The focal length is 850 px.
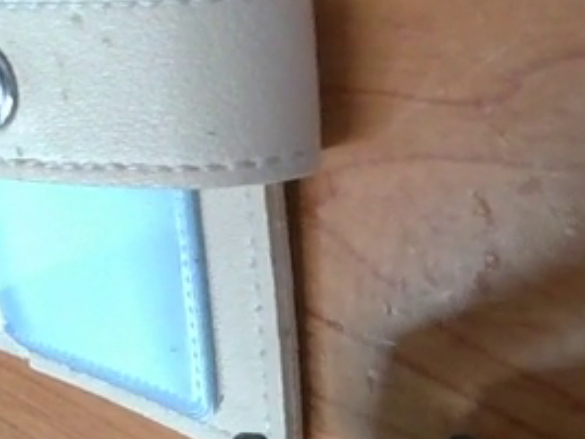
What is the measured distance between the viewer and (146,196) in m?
0.11

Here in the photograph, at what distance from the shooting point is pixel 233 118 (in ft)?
0.27

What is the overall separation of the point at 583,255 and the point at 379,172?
24mm

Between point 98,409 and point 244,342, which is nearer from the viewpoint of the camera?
point 244,342

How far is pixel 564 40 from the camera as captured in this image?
75 millimetres

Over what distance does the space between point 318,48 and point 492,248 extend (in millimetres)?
29

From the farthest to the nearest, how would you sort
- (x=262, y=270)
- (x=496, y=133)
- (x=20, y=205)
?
(x=20, y=205) > (x=262, y=270) > (x=496, y=133)

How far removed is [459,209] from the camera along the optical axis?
87 mm

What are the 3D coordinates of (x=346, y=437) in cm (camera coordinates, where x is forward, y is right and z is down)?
(10.6, 0.7, 2.7)

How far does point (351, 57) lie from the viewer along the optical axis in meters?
0.09

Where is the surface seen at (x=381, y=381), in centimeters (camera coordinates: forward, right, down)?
(10.0, 1.1, 1.9)

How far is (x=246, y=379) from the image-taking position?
0.11m

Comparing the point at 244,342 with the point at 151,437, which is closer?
the point at 244,342

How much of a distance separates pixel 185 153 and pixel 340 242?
0.02m

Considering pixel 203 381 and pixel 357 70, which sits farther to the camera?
pixel 203 381

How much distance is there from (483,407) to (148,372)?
0.05 metres

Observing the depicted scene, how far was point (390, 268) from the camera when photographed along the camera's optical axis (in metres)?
0.10

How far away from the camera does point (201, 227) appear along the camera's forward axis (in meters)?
0.11

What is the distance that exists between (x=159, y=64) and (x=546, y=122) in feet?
0.12

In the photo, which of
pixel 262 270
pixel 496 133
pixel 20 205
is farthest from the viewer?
pixel 20 205

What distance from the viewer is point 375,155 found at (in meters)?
0.09

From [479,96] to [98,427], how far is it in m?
0.09

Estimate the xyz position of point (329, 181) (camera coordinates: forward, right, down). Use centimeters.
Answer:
(9.8, 0.4, -0.4)
